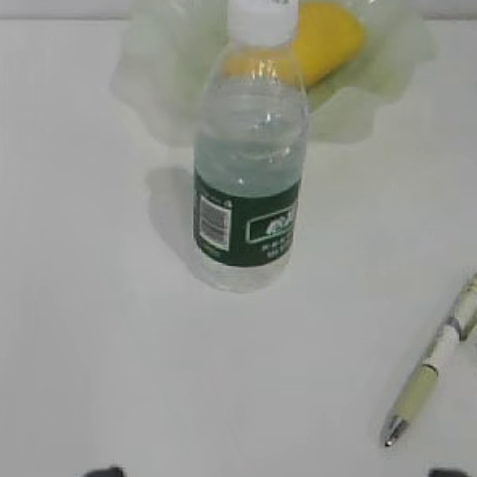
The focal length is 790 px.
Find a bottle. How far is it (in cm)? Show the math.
Position in the image: (252, 124)
Endpoints: (198, 127), (305, 143)
Apparent size = √((305 − 198)² + (143 − 127)²) = 108 px
Physical size ≈ 5.4 cm
Depth = focal length × physical size / apparent size = 790 × 5.4 / 108 = 39.5 cm
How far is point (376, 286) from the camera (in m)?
0.476
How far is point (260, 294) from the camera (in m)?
0.467
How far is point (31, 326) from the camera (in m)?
0.442
